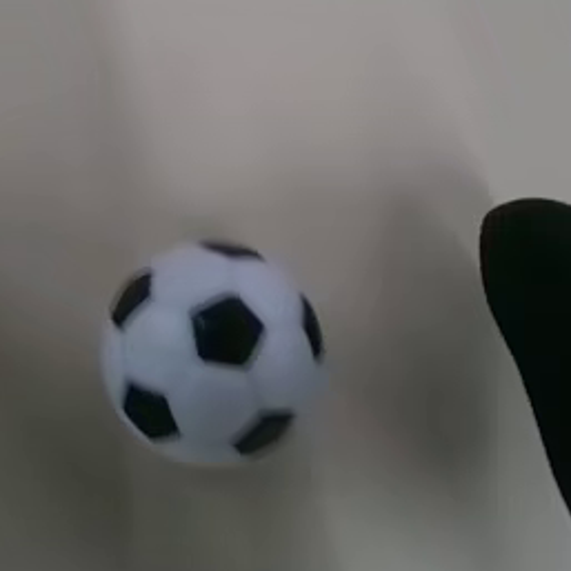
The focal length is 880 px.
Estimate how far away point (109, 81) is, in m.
0.115
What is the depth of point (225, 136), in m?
0.113
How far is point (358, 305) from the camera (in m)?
0.103
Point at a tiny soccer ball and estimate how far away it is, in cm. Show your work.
Position in the image: (214, 352)
Edge pixels: (132, 276), (287, 432)
Apparent span = sqrt((287 - 132)^2 + (432 - 276)^2) = 220 px
Physical span ≈ 2.3 cm
Distance from the camera = focal length * physical span / apparent span = 880 * 2.3 / 220 = 9.2 cm
